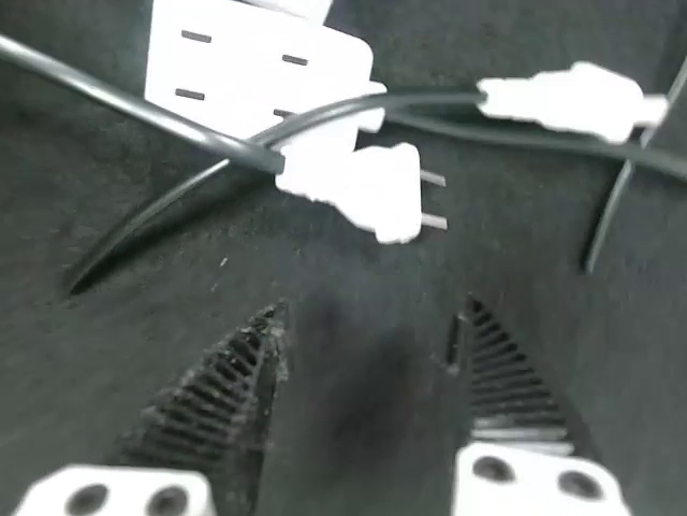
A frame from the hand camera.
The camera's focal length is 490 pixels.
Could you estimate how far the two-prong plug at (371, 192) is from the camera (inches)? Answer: Roughly 4.7 in
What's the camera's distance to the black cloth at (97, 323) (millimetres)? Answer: Roughly 136 mm
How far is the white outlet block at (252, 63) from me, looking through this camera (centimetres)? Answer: Roughly 11.3 cm
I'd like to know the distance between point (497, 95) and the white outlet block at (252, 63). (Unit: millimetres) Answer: Roughly 63 mm
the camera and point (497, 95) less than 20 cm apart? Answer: Yes
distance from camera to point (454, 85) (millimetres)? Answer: Roughly 136 mm
